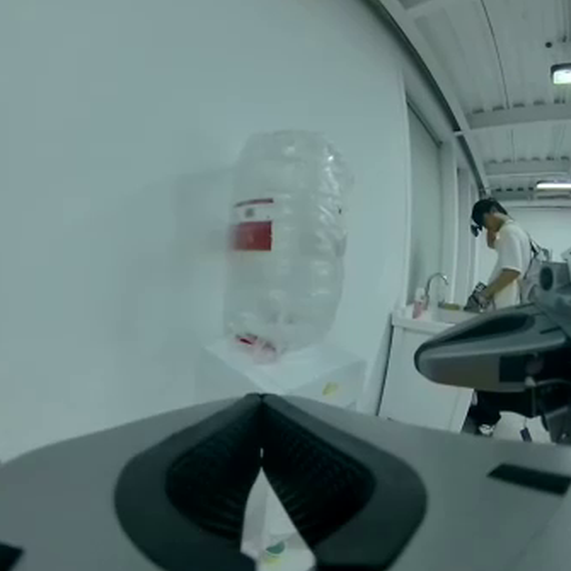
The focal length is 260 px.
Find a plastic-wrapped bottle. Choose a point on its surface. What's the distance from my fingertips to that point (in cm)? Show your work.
Where the fingertips would meet: pixel (271, 386), depth ≈ 11.0 cm
Plastic-wrapped bottle: pixel (285, 258), depth ≈ 47.8 cm
Forward = object depth − fingertip depth = 47.8 − 11.0 = 36.8 cm
Right of the fingertips ≈ 5.1 cm
Down from the fingertips ≈ -7.2 cm
Total distance = √(forward² + right² + down²) = √(36.8² + 5.1² + (-7.2)²) = 37.8 cm
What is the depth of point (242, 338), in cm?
52.5
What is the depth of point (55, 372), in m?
0.42
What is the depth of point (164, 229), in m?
0.55
